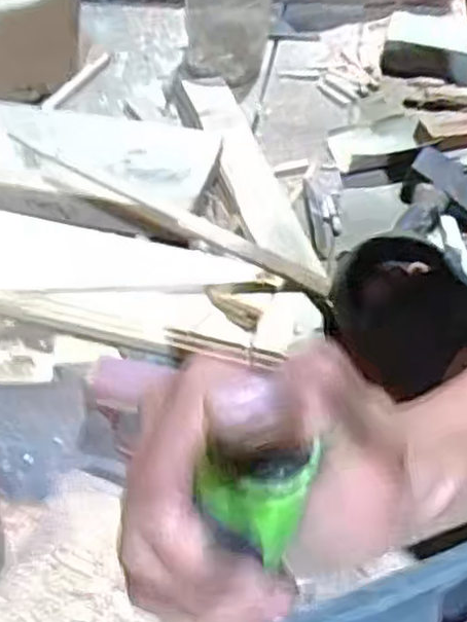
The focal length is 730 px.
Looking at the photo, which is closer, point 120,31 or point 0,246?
point 0,246

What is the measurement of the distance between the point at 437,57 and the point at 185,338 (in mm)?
594

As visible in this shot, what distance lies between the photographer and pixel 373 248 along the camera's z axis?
61.9 cm

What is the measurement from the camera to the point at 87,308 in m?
0.620

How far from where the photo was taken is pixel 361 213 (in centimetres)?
78.6

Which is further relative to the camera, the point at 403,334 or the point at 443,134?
the point at 443,134

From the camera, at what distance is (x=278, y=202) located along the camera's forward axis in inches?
30.73

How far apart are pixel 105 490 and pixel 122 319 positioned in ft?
0.606

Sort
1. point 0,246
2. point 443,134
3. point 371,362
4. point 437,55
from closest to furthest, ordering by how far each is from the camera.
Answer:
point 371,362 → point 0,246 → point 443,134 → point 437,55

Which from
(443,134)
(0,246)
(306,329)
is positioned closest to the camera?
(306,329)

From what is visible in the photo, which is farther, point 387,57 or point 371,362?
point 387,57

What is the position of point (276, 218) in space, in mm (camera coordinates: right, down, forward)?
(43, -93, 762)

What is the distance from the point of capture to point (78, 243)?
0.689m

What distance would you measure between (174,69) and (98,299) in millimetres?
449

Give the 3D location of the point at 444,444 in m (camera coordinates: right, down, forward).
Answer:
(0.068, 0.043, 0.234)

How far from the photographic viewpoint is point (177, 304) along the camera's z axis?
61.9 centimetres

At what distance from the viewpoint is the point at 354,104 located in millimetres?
939

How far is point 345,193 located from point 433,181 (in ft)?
0.304

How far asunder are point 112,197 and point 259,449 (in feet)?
1.914

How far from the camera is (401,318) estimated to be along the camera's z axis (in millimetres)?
584

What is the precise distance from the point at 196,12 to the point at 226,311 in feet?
1.763

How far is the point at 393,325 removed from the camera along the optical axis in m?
0.578

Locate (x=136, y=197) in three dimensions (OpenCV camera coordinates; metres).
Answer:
(-0.093, -0.106, 0.707)
